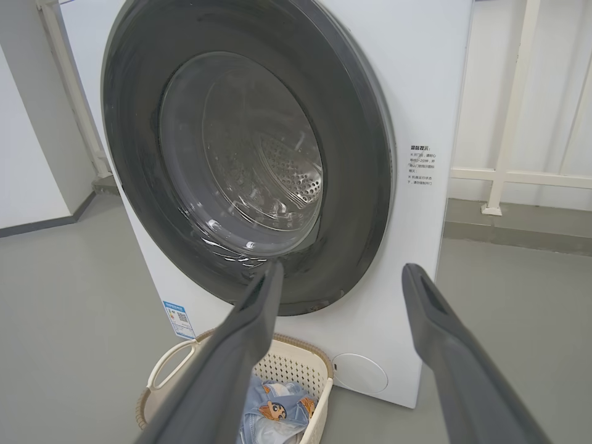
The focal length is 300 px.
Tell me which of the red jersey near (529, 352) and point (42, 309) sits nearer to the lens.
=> Red jersey not found
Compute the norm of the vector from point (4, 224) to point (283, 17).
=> 1785 millimetres
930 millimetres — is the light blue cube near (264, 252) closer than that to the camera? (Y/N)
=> Can't see any light blue cube
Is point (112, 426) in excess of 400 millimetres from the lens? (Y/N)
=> Y
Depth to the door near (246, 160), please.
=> 491 millimetres
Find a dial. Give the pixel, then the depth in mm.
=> Not in this picture
